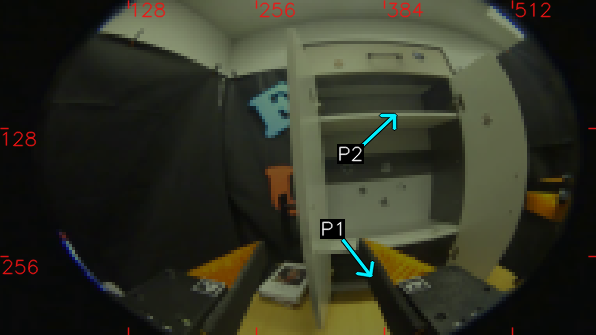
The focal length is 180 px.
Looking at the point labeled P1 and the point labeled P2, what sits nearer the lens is the point labeled P1.
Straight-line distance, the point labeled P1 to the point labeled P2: 46 cm.
